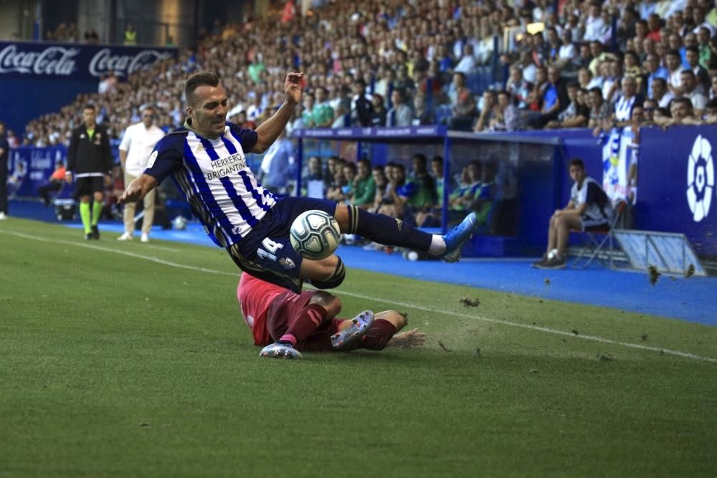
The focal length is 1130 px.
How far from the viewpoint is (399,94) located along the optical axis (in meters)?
22.0

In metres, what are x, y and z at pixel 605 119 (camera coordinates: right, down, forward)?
(3.59, -1.74, 16.45)

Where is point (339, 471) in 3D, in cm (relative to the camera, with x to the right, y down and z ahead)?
(-7, 86, 418)

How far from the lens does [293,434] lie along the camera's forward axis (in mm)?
4742

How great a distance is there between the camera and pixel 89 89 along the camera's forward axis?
4872 cm

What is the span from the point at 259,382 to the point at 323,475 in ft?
6.17

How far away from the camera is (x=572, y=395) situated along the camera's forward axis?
588 centimetres

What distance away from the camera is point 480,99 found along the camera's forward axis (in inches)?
848

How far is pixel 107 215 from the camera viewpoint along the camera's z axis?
2744cm

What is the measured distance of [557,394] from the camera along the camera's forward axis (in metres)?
5.92

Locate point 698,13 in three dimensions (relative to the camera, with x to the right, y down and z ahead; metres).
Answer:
(5.13, -3.40, 17.06)

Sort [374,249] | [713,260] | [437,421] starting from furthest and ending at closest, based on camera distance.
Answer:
1. [374,249]
2. [713,260]
3. [437,421]

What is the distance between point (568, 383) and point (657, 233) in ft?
27.9

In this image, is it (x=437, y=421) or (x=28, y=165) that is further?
(x=28, y=165)

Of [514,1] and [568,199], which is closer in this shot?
[568,199]

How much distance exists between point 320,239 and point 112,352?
145 centimetres

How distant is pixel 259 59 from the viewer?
3547cm

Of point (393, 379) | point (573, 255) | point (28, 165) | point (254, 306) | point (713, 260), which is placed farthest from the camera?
point (28, 165)

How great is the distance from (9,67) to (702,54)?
36.9m

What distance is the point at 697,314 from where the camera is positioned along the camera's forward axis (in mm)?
10562

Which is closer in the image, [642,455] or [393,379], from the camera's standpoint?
[642,455]

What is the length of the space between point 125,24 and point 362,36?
22.1 m

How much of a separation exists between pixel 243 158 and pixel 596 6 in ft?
43.8
